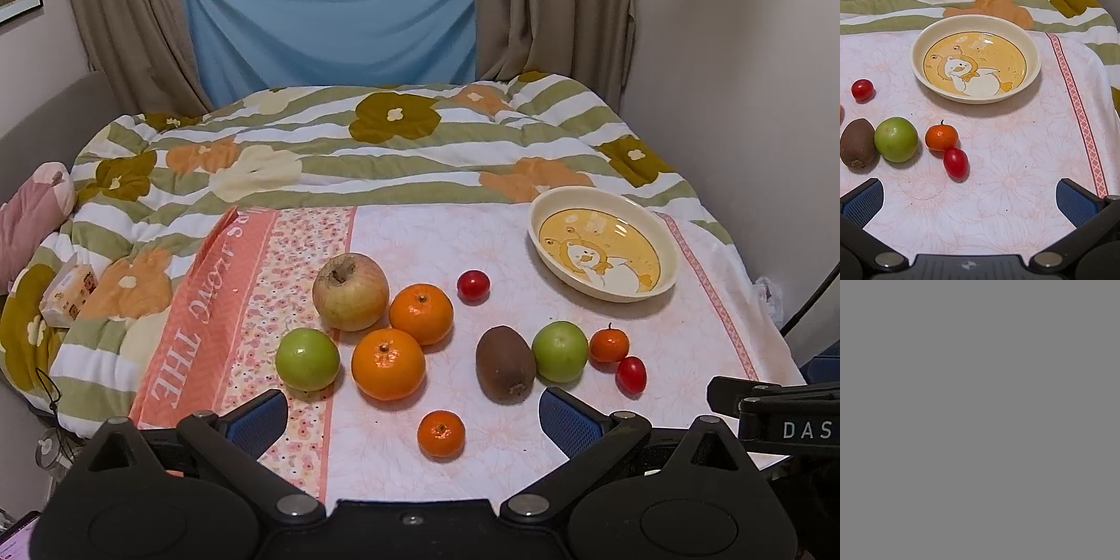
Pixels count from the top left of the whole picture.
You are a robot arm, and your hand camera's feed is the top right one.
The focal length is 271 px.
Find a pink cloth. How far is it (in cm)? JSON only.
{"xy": [1000, 177], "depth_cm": 32.3}
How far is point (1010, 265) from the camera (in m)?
0.055
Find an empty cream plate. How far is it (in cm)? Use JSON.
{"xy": [1031, 53], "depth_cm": 42.4}
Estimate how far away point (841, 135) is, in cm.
32.0
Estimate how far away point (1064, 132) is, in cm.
36.3
